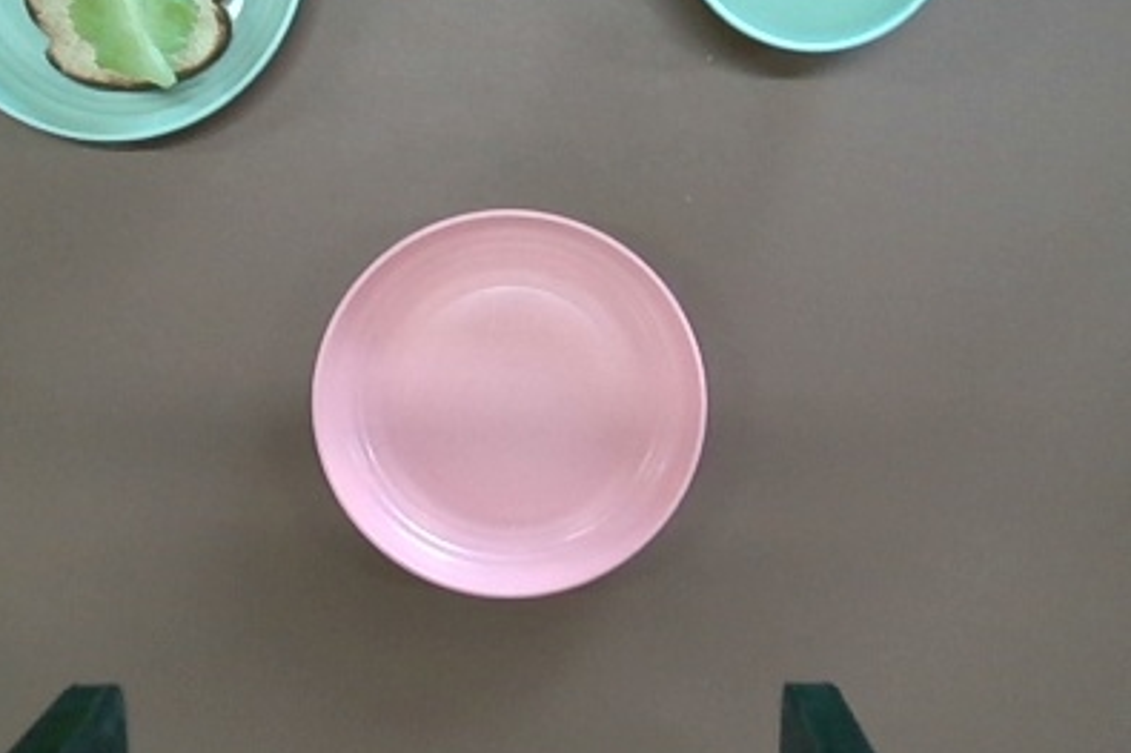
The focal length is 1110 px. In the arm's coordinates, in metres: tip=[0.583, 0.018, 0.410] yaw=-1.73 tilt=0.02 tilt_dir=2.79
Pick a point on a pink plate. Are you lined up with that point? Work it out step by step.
Pink plate: pixel (508, 370)
Where the gripper would land: (512, 321)
Gap right in the image ≈ -0.003 m
Gap up in the image ≈ -0.027 m
Image right, in the arm's axes = (cos(yaw), sin(yaw)) = (cos(-1.73), sin(-1.73)) = (-0.159, -0.987)
Image up, in the arm's axes = (-sin(yaw), cos(yaw)) = (0.987, -0.159)
Move = gap right × image right + gap up × image up = -0.003 × (-0.159, -0.987) + (-0.027) × (0.987, -0.159) = (-0.026, 0.007) m
New position = tip + move = (0.583, 0.018) + (-0.026, 0.007) = (0.557, 0.025) m
Length of the move = √((-0.026)² + 0.007²) = 0.027 m
Lined up (within 0.02 m)? 0.027 ≥ 0.02, so no
